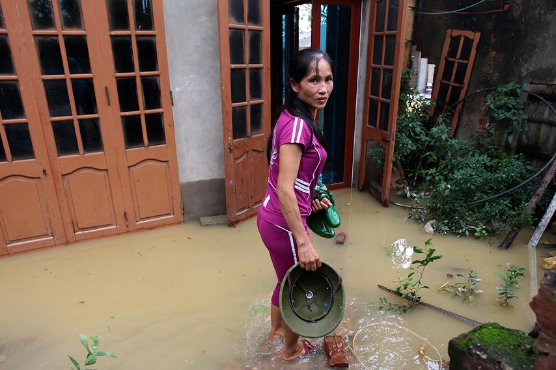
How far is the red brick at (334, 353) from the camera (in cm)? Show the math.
Opposite edges: (333, 334), (338, 368)
True span: about 22.5 cm
Apparent span = sqrt((338 - 333)^2 + (368 - 334)^2) = 34 px
Focal length: about 410 px
Distance = focal length * true span / apparent span = 410 * 22.5 / 34 = 271.3 cm
